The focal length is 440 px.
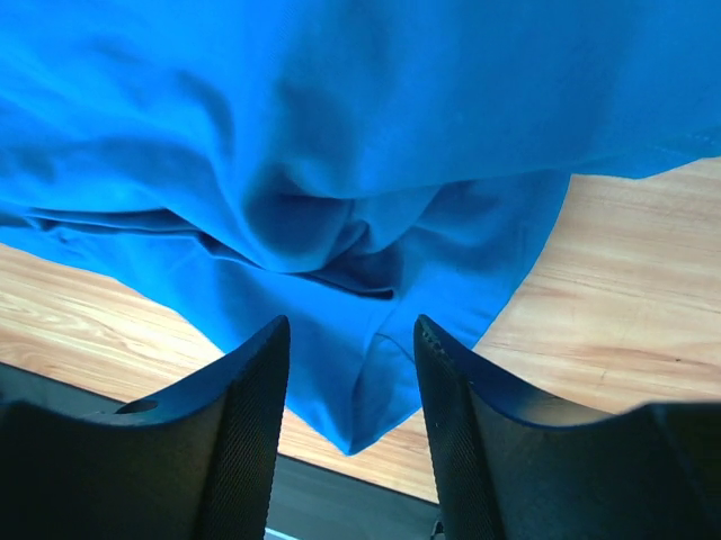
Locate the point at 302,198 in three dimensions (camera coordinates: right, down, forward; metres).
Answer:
(-0.018, -0.023, 0.147)

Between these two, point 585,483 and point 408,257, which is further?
point 408,257

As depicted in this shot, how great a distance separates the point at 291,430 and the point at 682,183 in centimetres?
25.5

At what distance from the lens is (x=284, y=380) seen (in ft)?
0.440

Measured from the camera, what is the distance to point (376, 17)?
0.106 metres

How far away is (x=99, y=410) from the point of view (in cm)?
36.5

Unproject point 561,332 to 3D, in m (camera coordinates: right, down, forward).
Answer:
(0.088, 0.027, 0.184)

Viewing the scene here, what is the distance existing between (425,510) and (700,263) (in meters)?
0.233

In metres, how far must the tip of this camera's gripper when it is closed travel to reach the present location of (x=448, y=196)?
0.057

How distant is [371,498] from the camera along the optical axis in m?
0.309

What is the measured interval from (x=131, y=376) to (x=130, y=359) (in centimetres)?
2.2

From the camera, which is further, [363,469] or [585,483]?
[363,469]

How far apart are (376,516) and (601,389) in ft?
0.668

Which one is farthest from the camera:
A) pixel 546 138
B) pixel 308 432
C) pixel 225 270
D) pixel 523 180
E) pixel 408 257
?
pixel 308 432

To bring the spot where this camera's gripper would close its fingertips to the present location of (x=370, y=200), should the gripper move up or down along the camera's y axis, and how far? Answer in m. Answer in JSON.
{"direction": "up", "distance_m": 0.043}

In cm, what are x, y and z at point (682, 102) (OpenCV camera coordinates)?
(8.3, -4.2, 10.9)

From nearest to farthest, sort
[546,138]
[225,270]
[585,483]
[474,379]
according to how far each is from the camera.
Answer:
[585,483] → [474,379] → [546,138] → [225,270]

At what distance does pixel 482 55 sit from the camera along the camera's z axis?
4.20 inches

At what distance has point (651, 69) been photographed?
10.7cm

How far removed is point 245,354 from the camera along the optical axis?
0.106m

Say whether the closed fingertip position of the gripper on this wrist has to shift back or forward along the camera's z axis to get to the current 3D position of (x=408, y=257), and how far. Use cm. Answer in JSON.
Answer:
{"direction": "forward", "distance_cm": 2.3}

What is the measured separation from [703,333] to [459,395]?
13.7cm

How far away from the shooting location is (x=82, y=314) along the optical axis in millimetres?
296

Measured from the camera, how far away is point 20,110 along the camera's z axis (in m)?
0.184

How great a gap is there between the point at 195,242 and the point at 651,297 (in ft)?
0.604

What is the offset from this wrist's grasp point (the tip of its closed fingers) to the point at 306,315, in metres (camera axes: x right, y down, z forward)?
(-0.021, 0.002, 0.052)
